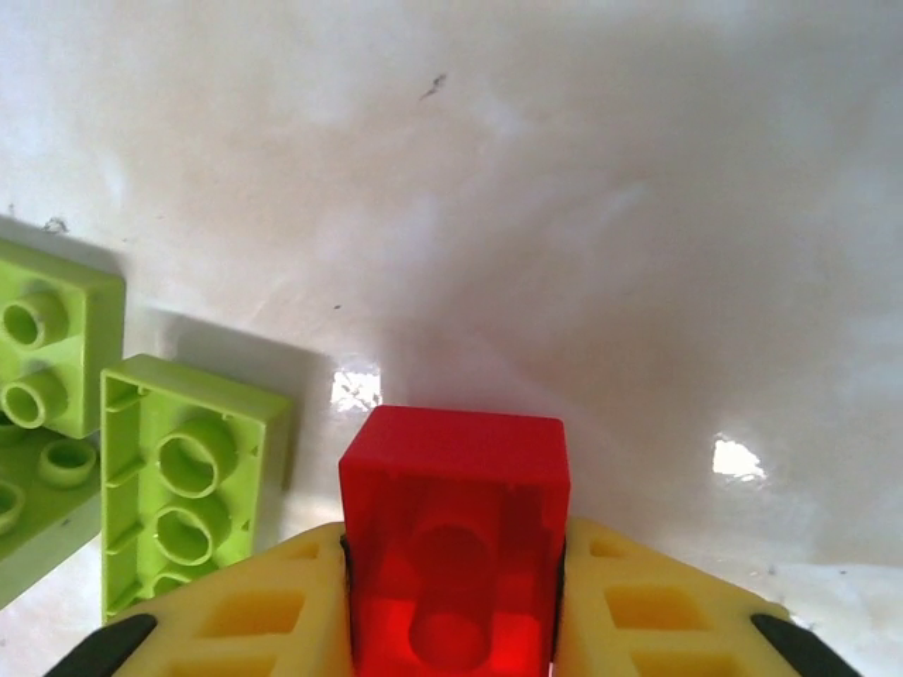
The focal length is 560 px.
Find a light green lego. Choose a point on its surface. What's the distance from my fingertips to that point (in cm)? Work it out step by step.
Where the fingertips would meet: at (455, 554), depth ≈ 9.3 cm
Light green lego: at (195, 440), depth ≈ 9.6 cm
Ahead = object depth − fingertip depth = 9.6 − 9.3 = 0.3 cm
Right of the fingertips ≈ -4.5 cm
Down from the fingertips ≈ -1.9 cm
Total distance = √(ahead² + right² + down²) = √(0.3² + (-4.5)² + (-1.9)²) = 4.9 cm
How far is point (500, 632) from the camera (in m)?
0.079
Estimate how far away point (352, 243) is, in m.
0.093
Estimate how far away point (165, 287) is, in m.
0.103
